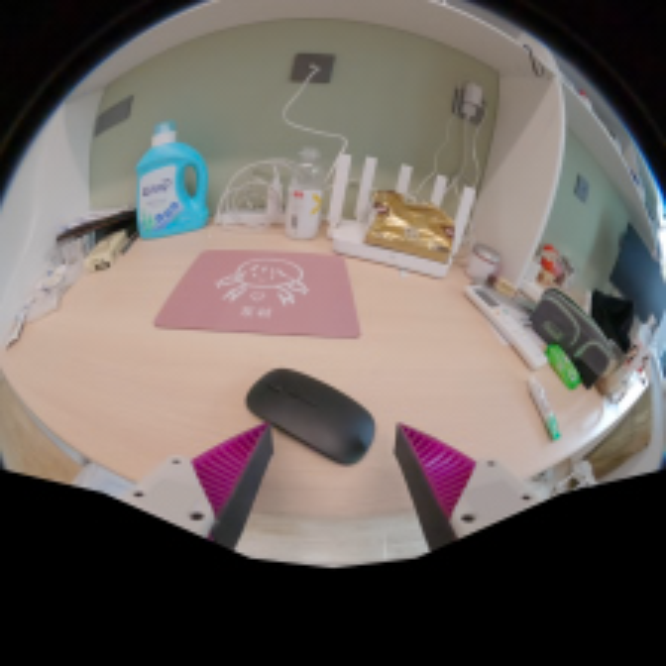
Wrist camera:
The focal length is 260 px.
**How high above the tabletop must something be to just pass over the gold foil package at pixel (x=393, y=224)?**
approximately 0.115 m

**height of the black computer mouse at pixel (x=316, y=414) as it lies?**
approximately 0.023 m

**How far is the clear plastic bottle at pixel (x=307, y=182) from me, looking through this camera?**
approximately 0.410 m

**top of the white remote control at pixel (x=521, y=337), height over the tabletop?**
approximately 0.021 m

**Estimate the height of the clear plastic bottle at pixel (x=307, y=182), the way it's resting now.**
approximately 0.167 m

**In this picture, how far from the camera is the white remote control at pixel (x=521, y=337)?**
approximately 0.323 m

